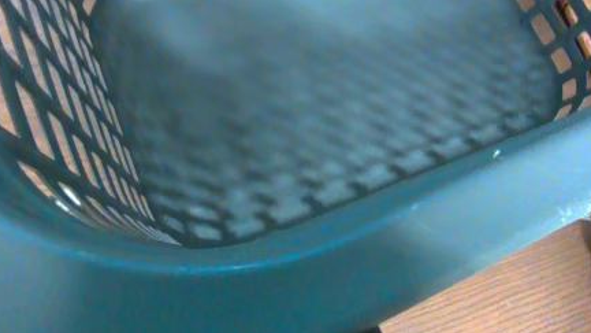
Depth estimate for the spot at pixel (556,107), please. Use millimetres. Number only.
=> 397
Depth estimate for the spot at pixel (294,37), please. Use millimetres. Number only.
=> 376
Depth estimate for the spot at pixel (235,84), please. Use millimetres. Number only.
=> 353
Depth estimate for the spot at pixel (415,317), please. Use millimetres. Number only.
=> 349
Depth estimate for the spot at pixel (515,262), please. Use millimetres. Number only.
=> 380
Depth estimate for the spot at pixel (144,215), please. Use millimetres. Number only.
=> 299
